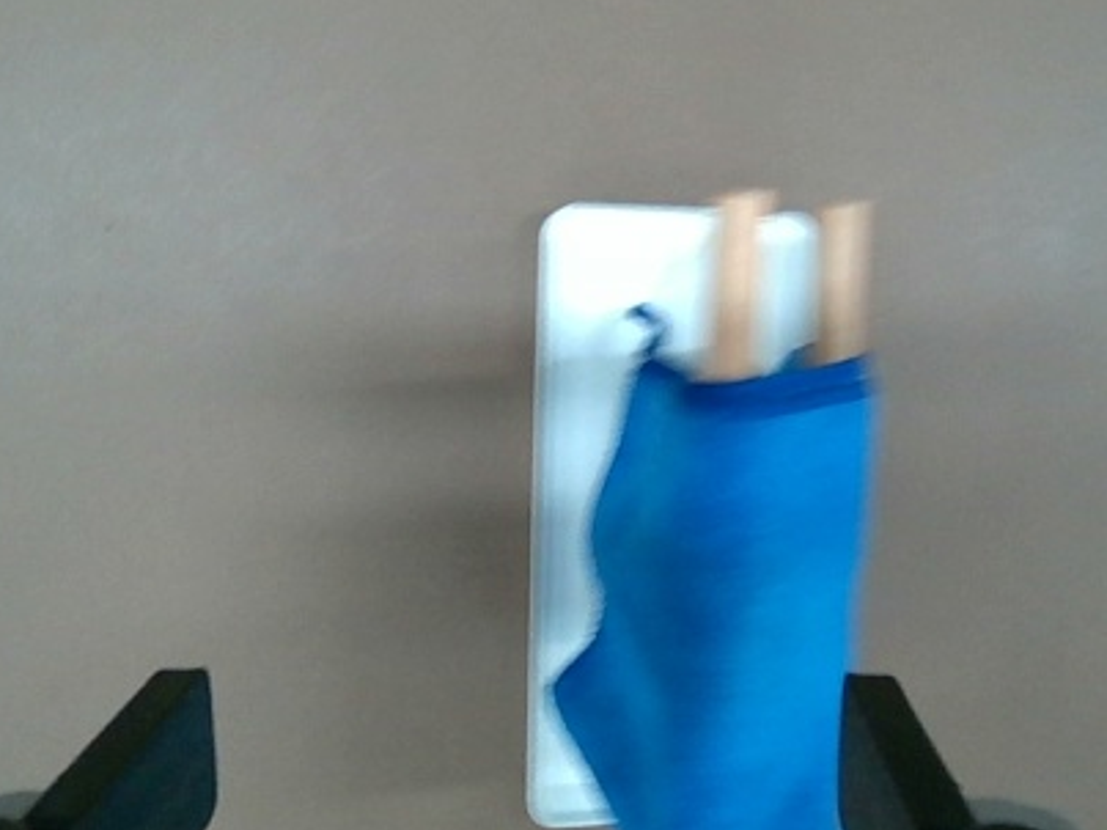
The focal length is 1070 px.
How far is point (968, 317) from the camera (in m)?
0.45
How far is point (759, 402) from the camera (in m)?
0.30
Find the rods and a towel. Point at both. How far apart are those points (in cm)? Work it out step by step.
Rods: at (745, 254), depth: about 28.8 cm
Towel: at (734, 614), depth: about 29.7 cm
Difference across the image: about 10.0 cm
Depth difference = 29.7 - 28.8 = 0.9 cm
Straight-line distance = sqrt(difference across the image^2 + depth difference^2) = sqrt(10.0^2 + 0.9^2) = 10.0 cm
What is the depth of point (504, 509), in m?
0.41
